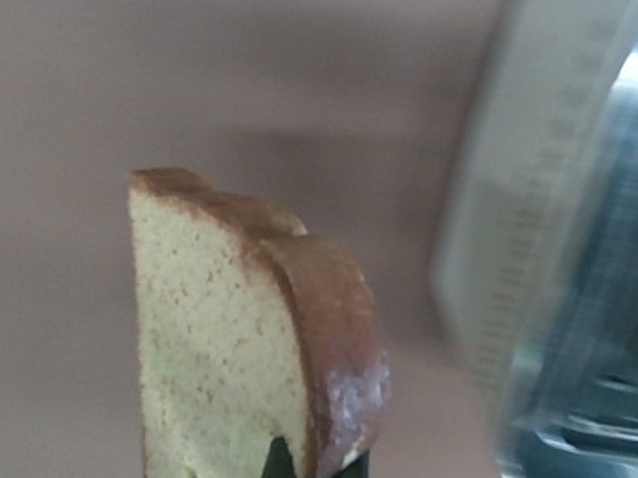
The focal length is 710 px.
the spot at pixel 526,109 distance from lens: 31 cm.
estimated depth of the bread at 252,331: 16 cm.
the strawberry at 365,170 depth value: Not in view.
